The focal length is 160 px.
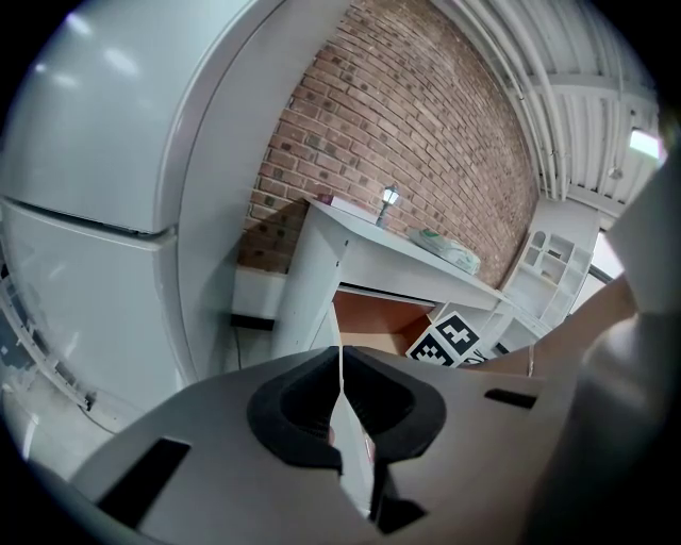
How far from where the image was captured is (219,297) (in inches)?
15.80

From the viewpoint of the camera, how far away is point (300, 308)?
368 millimetres

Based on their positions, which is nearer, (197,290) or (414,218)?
(197,290)

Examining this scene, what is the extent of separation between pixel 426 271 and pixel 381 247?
0.115 metres

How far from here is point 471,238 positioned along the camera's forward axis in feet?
3.696

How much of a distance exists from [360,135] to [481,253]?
5.058 ft

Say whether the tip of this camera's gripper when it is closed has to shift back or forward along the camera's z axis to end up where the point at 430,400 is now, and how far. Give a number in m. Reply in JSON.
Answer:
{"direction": "back", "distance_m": 0.068}

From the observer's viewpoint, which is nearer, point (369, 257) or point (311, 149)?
point (369, 257)

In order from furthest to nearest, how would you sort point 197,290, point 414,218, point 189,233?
1. point 414,218
2. point 197,290
3. point 189,233

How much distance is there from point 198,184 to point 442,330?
366 mm

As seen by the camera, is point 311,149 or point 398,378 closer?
point 398,378

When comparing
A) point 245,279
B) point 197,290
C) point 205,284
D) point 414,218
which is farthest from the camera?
point 414,218

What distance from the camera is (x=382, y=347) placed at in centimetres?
37.1

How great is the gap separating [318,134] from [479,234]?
1.465 meters

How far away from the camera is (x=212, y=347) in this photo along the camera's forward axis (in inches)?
14.06

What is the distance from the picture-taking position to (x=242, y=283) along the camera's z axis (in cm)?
68.1

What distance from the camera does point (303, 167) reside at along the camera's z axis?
58.2 cm

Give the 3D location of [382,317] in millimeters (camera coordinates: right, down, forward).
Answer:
(99, 106, 349)

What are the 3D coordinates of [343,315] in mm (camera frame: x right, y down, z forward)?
(9, 89, 312)

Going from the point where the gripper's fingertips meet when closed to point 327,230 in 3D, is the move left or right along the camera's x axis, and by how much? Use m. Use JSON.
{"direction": "left", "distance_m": 0.030}

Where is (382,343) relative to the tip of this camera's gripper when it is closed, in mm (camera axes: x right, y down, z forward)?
(103, 130, 271)

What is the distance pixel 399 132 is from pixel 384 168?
0.204 m

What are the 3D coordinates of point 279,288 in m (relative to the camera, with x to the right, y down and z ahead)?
(-0.285, 0.089, 0.753)

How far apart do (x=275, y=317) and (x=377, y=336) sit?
60.8cm

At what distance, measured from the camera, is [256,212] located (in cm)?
60.4

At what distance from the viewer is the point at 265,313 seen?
785 mm

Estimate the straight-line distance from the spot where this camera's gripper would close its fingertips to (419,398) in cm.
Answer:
7.0
